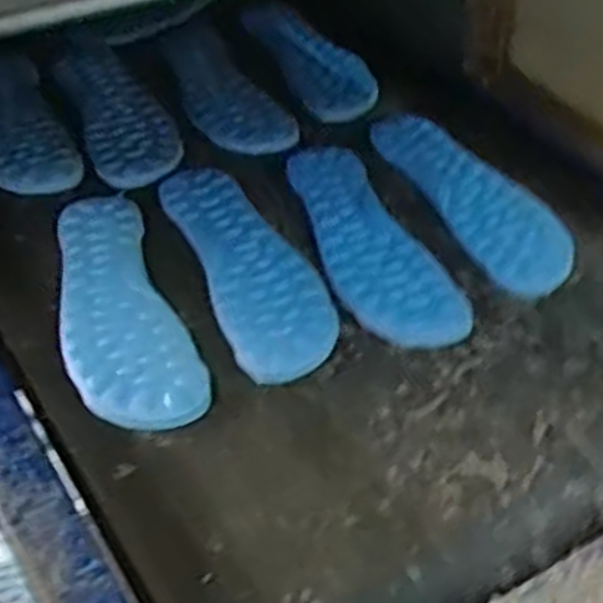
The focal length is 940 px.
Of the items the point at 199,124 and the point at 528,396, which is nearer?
the point at 528,396

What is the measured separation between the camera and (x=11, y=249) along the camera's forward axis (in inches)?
30.32

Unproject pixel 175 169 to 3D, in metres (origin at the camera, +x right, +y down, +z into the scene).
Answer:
(-0.108, -0.113, 0.827)

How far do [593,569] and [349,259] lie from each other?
1.015 ft

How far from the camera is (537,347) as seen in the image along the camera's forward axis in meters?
0.658

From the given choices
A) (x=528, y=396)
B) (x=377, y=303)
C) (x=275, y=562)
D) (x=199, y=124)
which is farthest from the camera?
(x=199, y=124)

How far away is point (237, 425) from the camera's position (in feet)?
2.033

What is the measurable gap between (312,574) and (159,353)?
19.9 centimetres

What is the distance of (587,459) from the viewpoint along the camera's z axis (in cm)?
58.7

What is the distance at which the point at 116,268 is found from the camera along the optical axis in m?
0.721

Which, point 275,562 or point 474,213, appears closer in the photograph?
point 275,562

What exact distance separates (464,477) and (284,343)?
0.159 m

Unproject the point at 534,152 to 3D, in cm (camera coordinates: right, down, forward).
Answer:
(25.7, -16.4, 103.6)

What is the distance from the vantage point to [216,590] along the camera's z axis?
51.9 cm

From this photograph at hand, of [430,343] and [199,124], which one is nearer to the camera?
[430,343]

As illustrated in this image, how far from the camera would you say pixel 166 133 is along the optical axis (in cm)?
86.3

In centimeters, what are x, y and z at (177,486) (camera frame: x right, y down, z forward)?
(-7.6, 11.3, 57.6)

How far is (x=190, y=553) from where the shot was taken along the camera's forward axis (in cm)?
53.3

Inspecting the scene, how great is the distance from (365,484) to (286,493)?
49mm

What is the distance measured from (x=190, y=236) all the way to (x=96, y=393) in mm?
189

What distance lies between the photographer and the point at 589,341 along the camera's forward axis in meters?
0.657

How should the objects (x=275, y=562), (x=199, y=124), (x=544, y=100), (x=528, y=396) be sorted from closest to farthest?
(x=275, y=562) → (x=528, y=396) → (x=199, y=124) → (x=544, y=100)

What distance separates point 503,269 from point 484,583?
277mm
